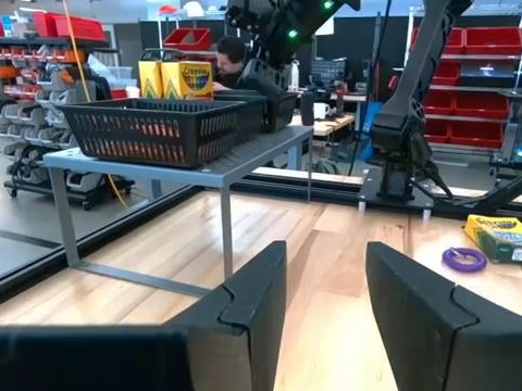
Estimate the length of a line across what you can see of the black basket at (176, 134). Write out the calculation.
True size ≈ 16.1 cm
Edges: (71, 130), (238, 134)
Apparent size = √((238 − 71)² + (134 − 130)²) = 167 px
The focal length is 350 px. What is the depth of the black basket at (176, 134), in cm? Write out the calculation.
Distance from the camera = focal length × true size / apparent size = 350 × 16.1 / 167 = 33.7 cm
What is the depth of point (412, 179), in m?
0.604
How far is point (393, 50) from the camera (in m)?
4.000
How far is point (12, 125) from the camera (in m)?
2.676
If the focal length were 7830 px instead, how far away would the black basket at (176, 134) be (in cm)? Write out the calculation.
Distance from the camera = focal length × true size / apparent size = 7830 × 16.1 / 167 = 754.9 cm
